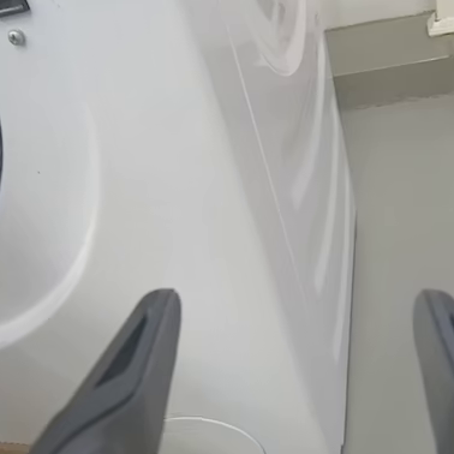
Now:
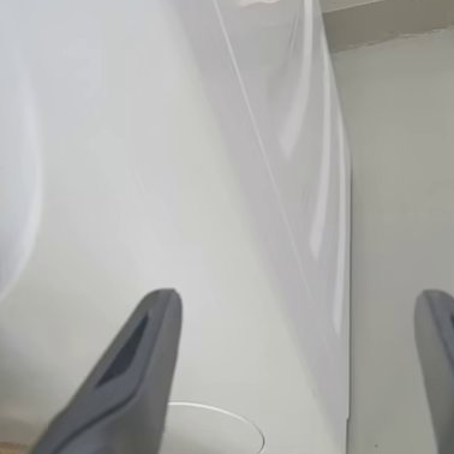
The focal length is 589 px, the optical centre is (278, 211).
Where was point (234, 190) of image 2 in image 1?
[251, 233]
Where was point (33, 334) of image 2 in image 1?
[71, 350]
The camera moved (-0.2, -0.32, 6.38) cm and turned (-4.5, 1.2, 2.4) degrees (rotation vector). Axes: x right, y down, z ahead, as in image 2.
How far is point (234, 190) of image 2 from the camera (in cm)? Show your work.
Match in image 1: (251, 233)
Lens distortion: small
With the camera's turn undone = (251, 233) rotated by (4.5, -1.2, -2.4) degrees = (239, 188)
Disparity in x = 239 − 234 = 5 px, too small to triangulate
Estimated depth ≈ 27.0 cm
